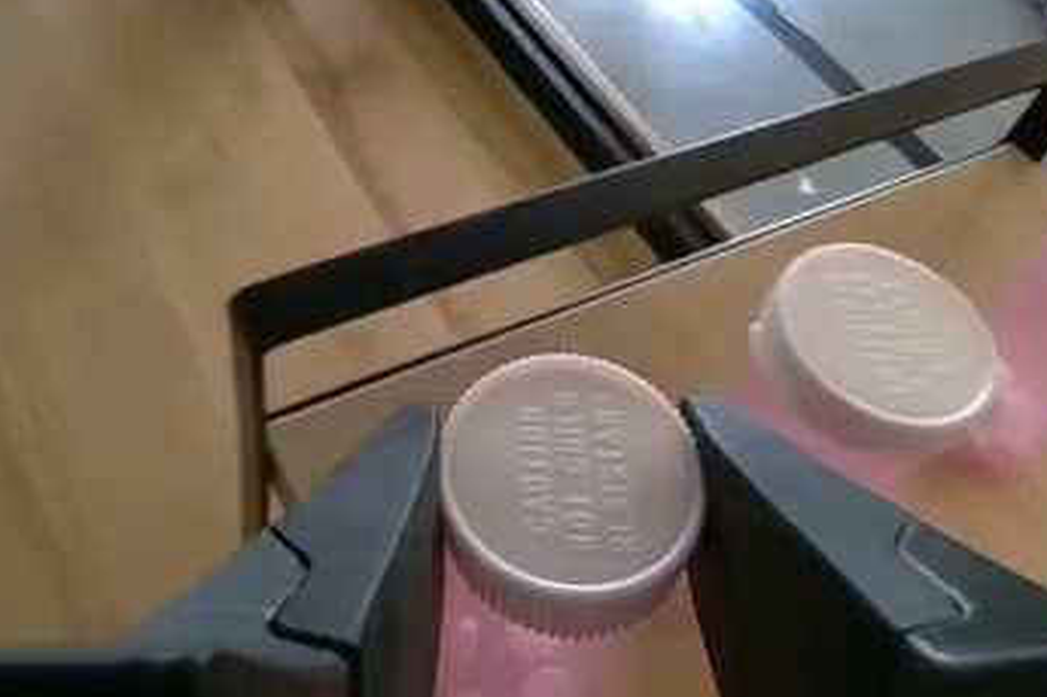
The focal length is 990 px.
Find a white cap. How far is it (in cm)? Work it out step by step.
Pixel: (573, 503)
Opposite edges: (572, 357), (572, 634)
Size in the image = 634 - 357 = 277 px
Actual size ≈ 2.7 cm
Depth = focal length · actual size / size in the image = 990 · 2.7 / 277 = 9.6 cm
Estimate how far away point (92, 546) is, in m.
0.292
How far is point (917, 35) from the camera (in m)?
2.168
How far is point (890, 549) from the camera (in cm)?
7.1
